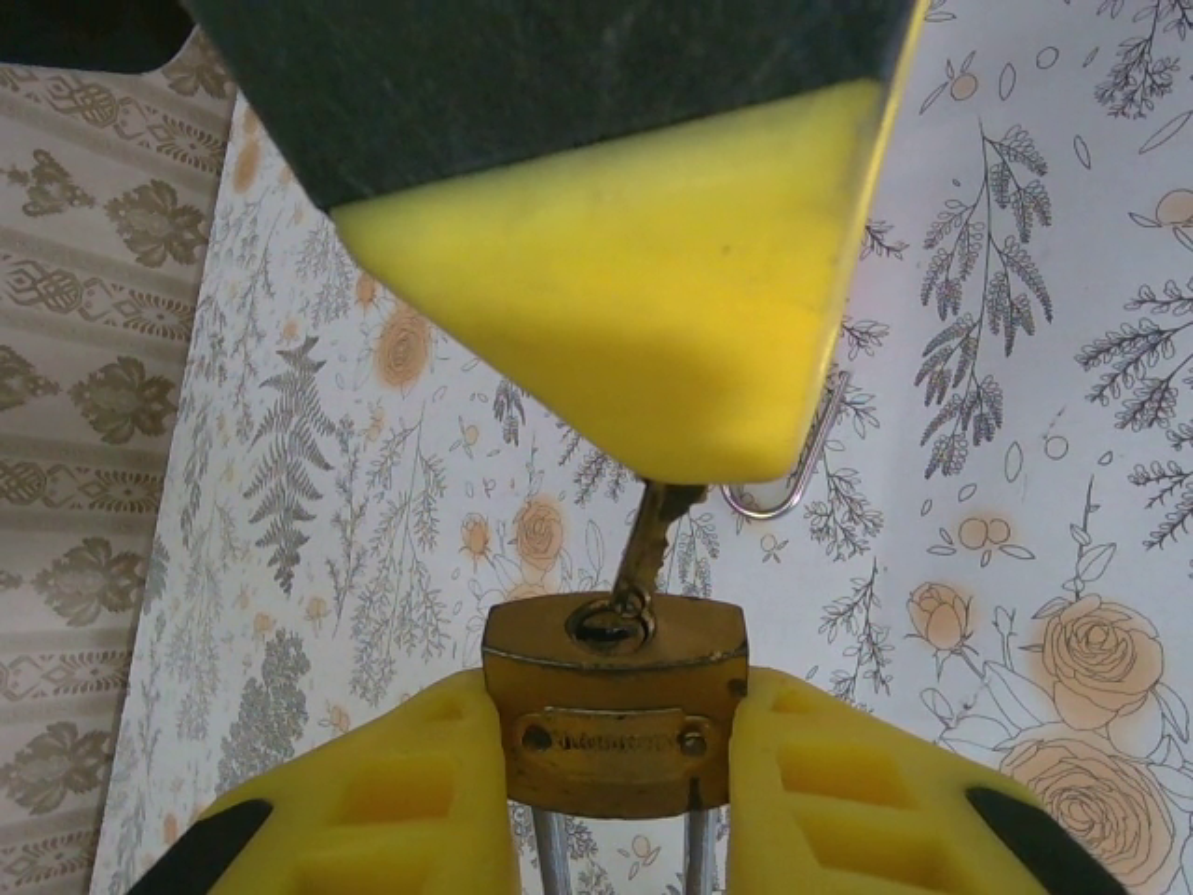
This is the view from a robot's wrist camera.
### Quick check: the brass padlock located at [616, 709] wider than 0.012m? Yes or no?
yes

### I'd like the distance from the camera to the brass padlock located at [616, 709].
about 3.1in

